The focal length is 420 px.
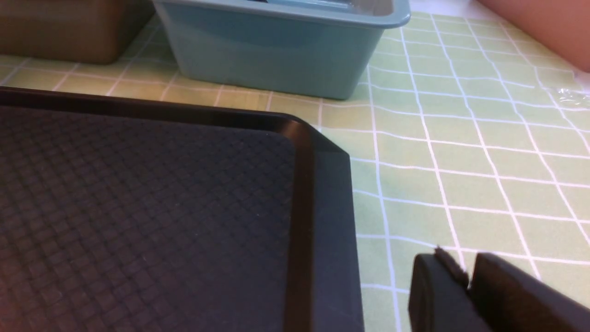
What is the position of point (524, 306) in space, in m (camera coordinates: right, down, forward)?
(0.043, 0.026, 0.082)

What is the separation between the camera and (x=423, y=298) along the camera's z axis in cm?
9.7

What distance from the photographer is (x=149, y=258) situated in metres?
0.24

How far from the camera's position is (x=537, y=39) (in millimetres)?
511

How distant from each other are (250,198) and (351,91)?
0.15 meters

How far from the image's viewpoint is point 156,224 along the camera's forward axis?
25.6 centimetres

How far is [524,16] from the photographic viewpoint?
20.54 inches

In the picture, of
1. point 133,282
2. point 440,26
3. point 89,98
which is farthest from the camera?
point 440,26

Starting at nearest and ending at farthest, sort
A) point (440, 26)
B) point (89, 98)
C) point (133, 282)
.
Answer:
point (133, 282), point (89, 98), point (440, 26)

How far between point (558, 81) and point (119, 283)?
17.80 inches

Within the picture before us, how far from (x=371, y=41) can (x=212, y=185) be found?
16.5 cm

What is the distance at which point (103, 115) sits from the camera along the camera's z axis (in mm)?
326

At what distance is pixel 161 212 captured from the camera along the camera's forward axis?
0.26 meters

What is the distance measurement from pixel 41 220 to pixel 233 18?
0.19 meters

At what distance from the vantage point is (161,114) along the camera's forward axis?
1.066 ft

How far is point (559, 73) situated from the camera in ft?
1.48

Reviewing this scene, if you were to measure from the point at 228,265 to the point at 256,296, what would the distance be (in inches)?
1.00

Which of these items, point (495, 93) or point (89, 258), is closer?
point (89, 258)

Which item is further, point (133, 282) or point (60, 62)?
point (60, 62)

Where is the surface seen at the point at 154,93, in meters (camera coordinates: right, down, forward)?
(-0.127, -0.068, 0.358)

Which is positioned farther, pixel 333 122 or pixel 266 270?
pixel 333 122

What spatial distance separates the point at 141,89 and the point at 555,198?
338mm

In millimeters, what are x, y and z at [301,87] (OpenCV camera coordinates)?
(-2, -77, 374)
